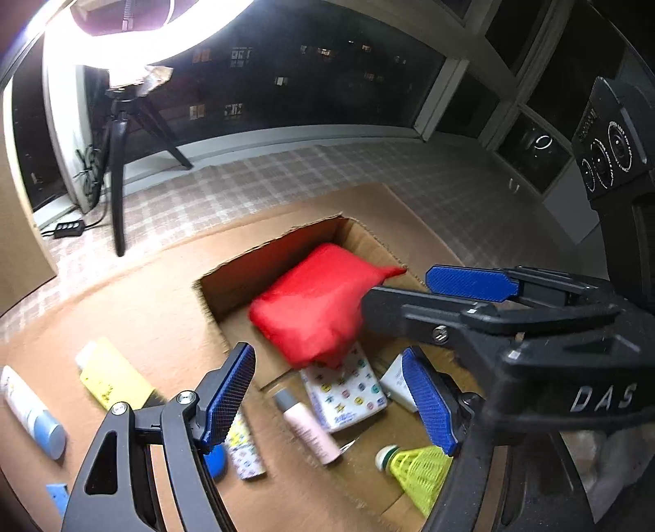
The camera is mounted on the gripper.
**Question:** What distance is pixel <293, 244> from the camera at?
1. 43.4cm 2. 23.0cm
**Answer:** 2

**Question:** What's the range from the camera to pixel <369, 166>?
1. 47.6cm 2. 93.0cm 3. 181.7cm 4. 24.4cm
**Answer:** 1

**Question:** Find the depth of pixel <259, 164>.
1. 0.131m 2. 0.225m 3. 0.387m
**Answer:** 3

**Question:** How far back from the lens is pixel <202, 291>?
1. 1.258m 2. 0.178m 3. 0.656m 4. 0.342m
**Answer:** 2

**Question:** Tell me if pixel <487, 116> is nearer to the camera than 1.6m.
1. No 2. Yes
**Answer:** 2

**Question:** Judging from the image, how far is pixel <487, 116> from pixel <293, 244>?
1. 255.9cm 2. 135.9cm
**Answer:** 2

